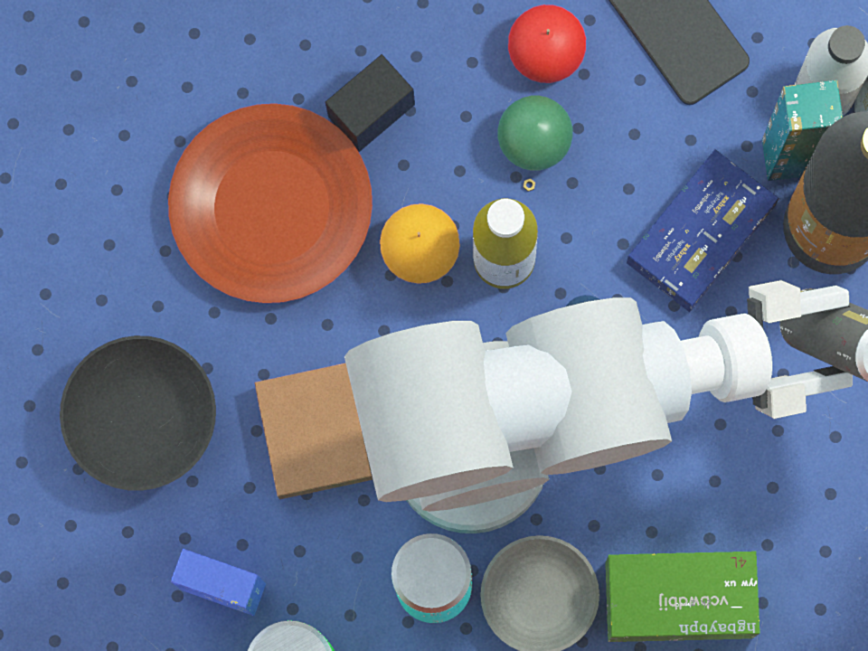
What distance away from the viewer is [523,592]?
7.771ft

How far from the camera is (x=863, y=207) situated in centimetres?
218.1

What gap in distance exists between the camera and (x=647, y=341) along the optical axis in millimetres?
2131

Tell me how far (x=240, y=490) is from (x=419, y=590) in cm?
22.5

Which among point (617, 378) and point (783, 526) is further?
point (783, 526)

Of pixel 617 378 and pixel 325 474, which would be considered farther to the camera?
pixel 325 474

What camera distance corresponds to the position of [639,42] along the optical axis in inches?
96.61

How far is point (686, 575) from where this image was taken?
2.306m

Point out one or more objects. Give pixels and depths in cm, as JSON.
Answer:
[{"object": "bowl", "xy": [540, 594], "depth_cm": 236.8}]

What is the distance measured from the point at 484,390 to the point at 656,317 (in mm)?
385

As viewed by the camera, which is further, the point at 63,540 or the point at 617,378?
the point at 63,540

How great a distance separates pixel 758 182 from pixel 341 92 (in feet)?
1.233

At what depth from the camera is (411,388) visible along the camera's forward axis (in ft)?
6.707

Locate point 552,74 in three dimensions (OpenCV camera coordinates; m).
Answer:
(0.105, -0.222, 2.409)

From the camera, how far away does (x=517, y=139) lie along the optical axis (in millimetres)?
2384

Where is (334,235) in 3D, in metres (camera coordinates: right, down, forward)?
(-0.089, -0.080, 2.423)

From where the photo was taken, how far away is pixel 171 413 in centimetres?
240.2

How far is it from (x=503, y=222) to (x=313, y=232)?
0.785 feet
